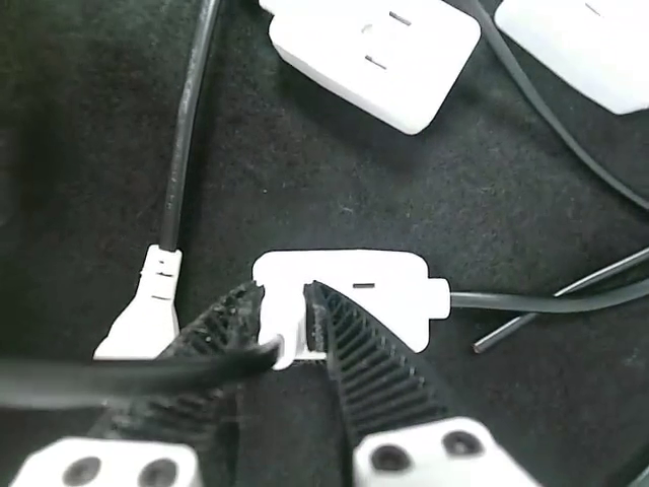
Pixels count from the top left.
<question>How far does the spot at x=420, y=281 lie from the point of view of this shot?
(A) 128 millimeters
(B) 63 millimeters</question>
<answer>(A)</answer>
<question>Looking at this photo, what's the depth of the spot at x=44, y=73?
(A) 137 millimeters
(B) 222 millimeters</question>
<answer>(A)</answer>
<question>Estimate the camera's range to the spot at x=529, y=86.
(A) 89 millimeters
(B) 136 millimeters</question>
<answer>(B)</answer>
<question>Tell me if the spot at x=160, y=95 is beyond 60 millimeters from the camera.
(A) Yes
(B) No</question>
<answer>(A)</answer>
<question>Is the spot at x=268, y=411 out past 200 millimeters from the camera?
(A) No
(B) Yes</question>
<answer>(A)</answer>
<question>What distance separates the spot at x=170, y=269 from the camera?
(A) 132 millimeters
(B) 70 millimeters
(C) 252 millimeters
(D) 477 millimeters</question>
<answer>(A)</answer>
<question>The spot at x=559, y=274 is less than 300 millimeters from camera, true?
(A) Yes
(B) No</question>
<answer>(A)</answer>
